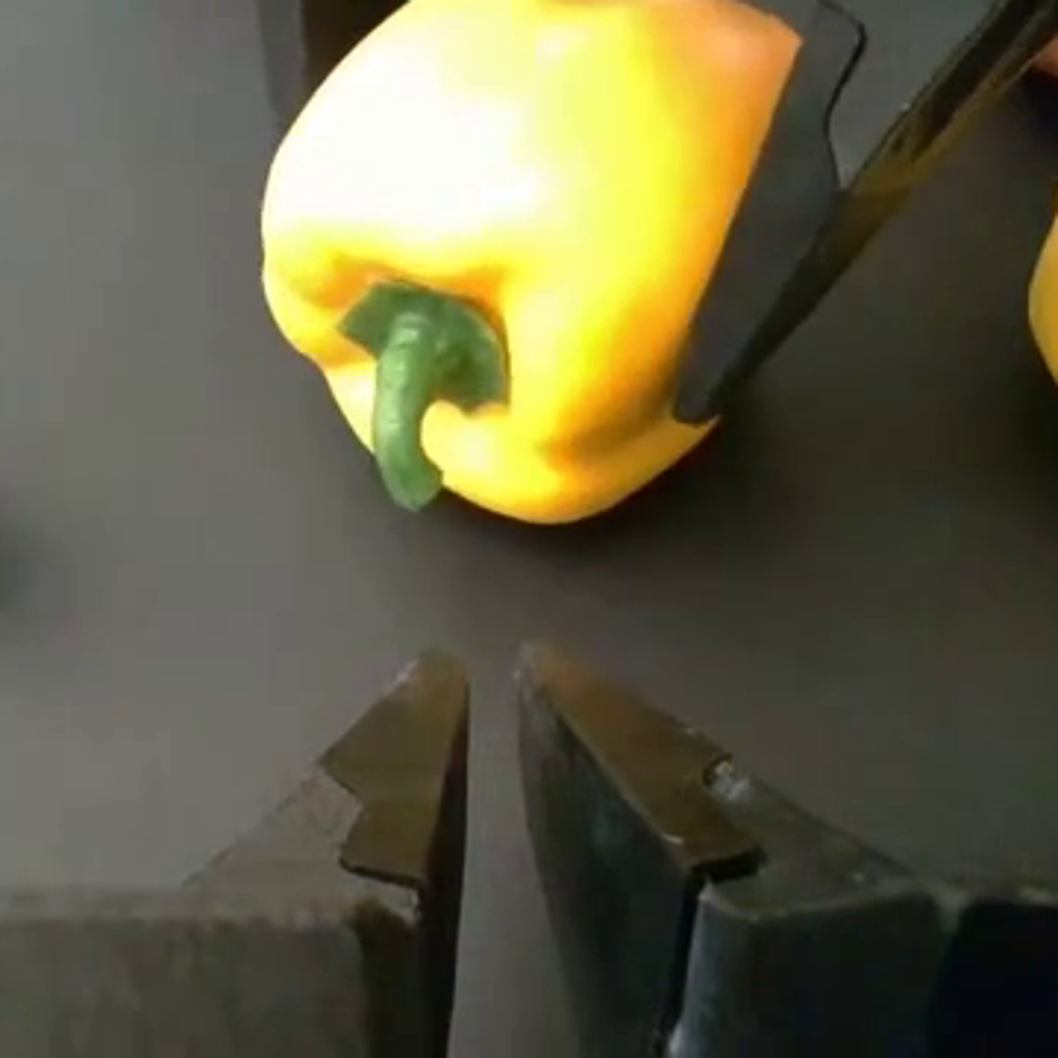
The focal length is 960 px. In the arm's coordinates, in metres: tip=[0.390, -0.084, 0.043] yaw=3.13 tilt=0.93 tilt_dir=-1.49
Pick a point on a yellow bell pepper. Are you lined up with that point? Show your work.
Yellow bell pepper: at (521, 148)
Spot straight below the gripper: (505, 817)
Gap right in the picture ≈ 0.008 m
Gap up in the picture ≈ 0.061 m
Picture right, in the arm's axes = (cos(yaw), sin(yaw)) = (cos(3.13), sin(3.13)) = (-1.000, 0.012)
Picture up, in the arm's axes = (-sin(yaw), cos(yaw)) = (-0.012, -1.000)
Move = gap right × picture right + gap up × picture up = 0.008 × (-1.000, 0.012) + 0.061 × (-0.012, -1.000) = (-0.009, -0.061) m
Target = tip + move = (0.390, -0.084) + (-0.009, -0.061) = (0.381, -0.145) m
Distance to move = √((-0.009)² + (-0.061)²) = 0.062 m
Lined up (within 0.02 m)? 0.062 ≥ 0.02, so no
